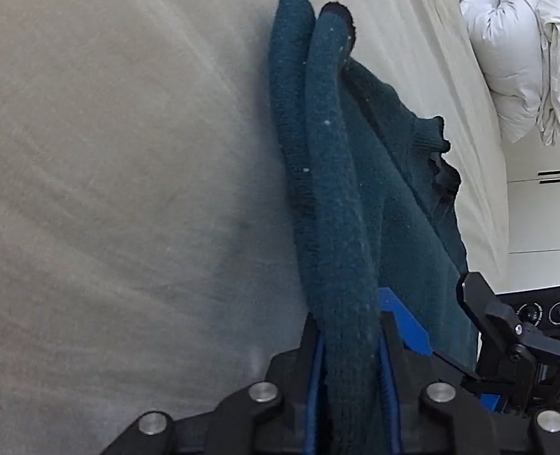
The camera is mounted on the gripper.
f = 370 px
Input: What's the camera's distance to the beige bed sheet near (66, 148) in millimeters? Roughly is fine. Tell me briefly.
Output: Roughly 82 mm.
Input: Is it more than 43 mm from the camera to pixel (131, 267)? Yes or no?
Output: yes
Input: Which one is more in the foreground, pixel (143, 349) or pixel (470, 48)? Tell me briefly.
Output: Going with pixel (143, 349).
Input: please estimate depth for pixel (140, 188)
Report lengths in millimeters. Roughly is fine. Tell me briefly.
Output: Roughly 102 mm from the viewpoint.
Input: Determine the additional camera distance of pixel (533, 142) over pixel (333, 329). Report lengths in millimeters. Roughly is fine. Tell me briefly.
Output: 1798 mm more distance.
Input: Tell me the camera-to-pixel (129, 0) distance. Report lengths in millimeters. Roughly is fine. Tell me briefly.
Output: Pixel (129, 0) sits about 93 mm away.
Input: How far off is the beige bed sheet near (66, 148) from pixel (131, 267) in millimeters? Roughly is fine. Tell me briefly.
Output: Roughly 37 mm in a straight line.
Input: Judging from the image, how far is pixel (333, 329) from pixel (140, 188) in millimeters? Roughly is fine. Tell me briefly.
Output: Approximately 67 mm.
